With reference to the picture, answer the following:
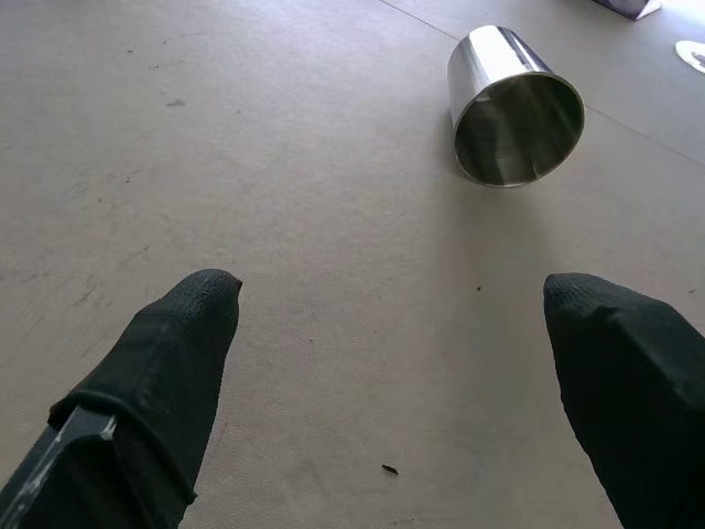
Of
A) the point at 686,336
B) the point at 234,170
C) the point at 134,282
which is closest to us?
the point at 686,336

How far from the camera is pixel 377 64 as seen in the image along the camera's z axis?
0.274 m

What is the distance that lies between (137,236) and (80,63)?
12.2 cm

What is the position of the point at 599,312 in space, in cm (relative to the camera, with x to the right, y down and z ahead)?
(4.3, 0.8, 7.3)

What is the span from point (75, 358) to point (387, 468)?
9.5cm

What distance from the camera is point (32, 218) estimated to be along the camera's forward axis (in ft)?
0.510

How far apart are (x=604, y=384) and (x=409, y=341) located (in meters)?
0.081

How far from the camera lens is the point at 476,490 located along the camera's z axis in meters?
0.122

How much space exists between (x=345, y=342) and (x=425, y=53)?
23.3 cm

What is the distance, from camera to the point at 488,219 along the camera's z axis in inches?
7.94

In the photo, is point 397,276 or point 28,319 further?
point 397,276

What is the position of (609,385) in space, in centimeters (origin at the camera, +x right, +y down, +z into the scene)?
(4.4, 2.0, 7.1)

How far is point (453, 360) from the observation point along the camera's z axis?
149 millimetres

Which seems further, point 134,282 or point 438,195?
point 438,195

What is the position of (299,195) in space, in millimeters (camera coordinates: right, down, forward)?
(-19, -29, 185)

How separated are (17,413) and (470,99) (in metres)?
0.204

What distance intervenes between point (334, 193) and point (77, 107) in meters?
0.123

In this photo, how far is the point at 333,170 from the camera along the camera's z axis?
20.0 cm

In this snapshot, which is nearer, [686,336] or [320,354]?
[686,336]

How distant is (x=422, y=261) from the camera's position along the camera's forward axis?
0.176m

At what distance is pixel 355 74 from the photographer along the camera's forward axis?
260mm

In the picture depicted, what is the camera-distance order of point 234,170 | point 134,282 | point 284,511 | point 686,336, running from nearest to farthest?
point 686,336 < point 284,511 < point 134,282 < point 234,170

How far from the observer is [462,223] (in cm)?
19.6
